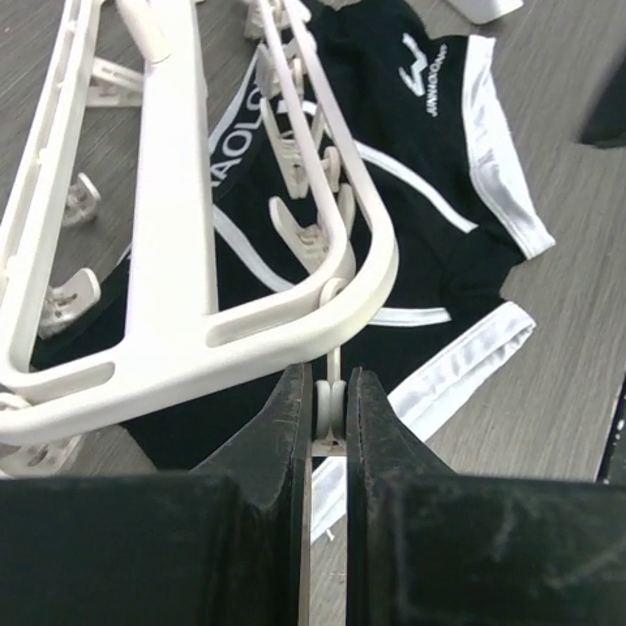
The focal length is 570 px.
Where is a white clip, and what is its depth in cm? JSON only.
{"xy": [82, 198], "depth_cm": 29.9}
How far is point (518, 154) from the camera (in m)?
0.385
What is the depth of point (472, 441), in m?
0.294
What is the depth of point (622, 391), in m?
0.323
